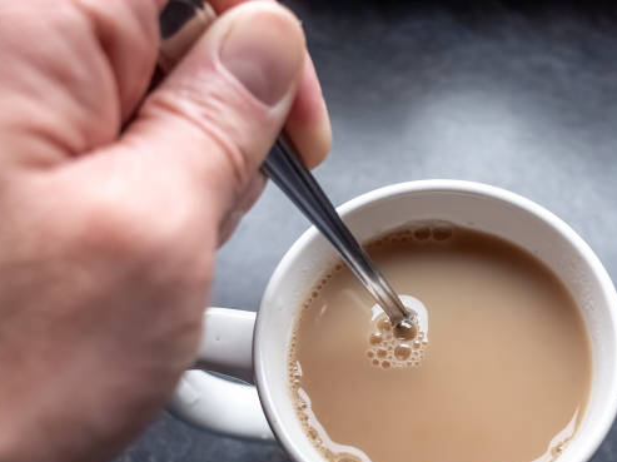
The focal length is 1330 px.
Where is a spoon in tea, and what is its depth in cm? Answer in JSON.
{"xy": [334, 229], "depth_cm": 31.4}
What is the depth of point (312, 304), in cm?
34.3
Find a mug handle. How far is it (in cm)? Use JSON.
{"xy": [218, 391], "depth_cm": 33.4}
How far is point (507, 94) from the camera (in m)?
0.424
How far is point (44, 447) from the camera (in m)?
0.260
